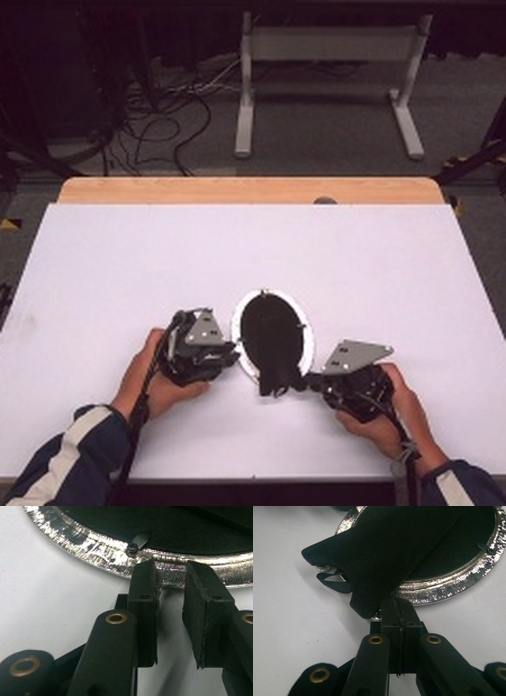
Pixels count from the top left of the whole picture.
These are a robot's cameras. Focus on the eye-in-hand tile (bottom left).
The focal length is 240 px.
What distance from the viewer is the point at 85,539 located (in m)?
0.125

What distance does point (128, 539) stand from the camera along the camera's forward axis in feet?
0.370

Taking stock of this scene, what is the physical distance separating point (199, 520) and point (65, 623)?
7.9cm

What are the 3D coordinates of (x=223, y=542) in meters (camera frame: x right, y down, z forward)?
(0.043, -0.026, 0.105)

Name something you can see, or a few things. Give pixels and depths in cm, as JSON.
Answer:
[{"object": "small black turn clip", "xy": [137, 543], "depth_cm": 11.0}]

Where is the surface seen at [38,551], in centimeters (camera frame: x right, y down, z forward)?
(-4.5, -2.6, 13.2)

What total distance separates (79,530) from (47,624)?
0.050 m

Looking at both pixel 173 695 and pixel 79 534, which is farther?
pixel 79 534

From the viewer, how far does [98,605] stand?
4.55 inches

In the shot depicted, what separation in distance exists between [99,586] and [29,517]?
0.189 feet

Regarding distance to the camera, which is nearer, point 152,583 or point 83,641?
point 152,583

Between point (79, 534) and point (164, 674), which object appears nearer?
point (164, 674)

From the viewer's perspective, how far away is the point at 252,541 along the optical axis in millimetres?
103

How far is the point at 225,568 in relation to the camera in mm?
101

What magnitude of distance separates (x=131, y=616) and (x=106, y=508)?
0.079 m

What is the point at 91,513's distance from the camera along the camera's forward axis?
0.426 feet

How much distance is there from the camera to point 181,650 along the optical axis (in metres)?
0.102

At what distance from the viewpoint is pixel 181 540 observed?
0.356ft
